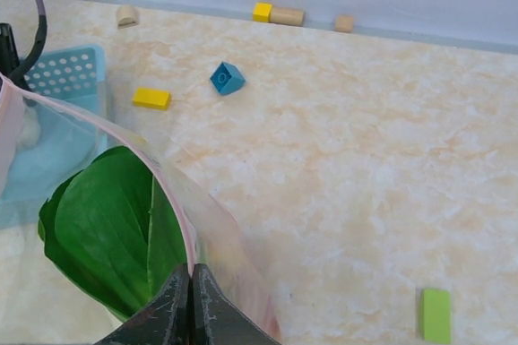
Physically, the green brick at pixel [435, 297] is about 5 cm in length.
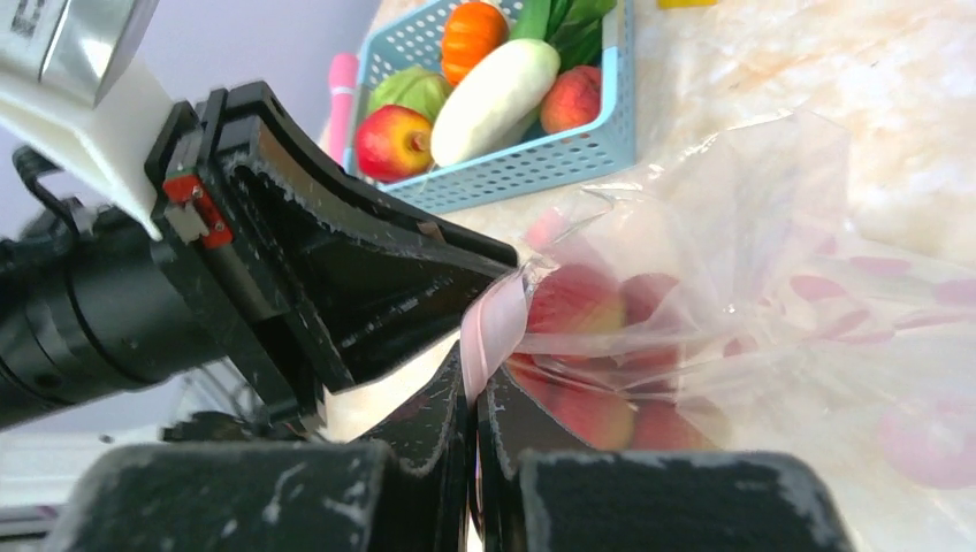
Physically, the radish at pixel [500, 92] is about 13 cm in length.
